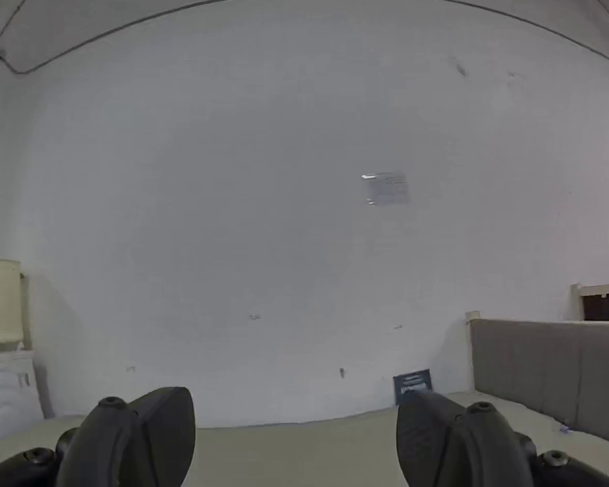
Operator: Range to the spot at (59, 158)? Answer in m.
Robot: 1.40 m
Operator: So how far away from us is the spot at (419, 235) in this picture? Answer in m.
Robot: 1.31 m
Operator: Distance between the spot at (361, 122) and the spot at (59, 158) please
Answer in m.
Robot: 1.82 m
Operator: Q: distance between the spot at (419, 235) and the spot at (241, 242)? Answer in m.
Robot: 0.81 m
